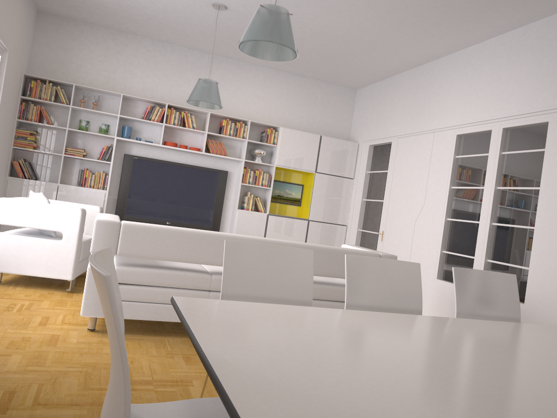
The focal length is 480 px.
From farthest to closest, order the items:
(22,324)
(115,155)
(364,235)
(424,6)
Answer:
1. (364,235)
2. (115,155)
3. (424,6)
4. (22,324)

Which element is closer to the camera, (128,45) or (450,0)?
(450,0)

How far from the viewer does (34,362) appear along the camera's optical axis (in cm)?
287

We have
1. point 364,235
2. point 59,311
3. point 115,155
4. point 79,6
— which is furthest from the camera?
point 364,235

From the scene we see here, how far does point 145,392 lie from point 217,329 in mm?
1487

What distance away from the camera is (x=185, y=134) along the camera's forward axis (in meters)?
7.81

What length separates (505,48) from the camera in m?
5.53

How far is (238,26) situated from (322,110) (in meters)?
2.61

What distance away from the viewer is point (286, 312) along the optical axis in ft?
6.09

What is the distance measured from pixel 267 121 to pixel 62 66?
3.31 metres

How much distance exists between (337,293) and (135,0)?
4.58 meters

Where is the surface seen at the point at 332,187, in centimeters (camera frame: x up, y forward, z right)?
(20, 837, 93)

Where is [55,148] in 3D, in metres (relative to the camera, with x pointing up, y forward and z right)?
(0.75, 7.18, -3.32)

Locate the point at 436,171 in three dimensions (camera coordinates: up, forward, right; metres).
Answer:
(0.37, 6.38, 2.09)

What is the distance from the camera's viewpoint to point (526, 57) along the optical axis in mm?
5209

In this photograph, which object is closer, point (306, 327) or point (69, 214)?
point (306, 327)

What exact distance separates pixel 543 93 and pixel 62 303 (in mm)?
5094

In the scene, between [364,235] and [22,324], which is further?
[364,235]

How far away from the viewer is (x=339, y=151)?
8393 mm

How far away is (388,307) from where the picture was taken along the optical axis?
8.52 ft

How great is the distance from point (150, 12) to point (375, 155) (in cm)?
431

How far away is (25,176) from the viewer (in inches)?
273

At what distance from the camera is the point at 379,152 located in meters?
8.48
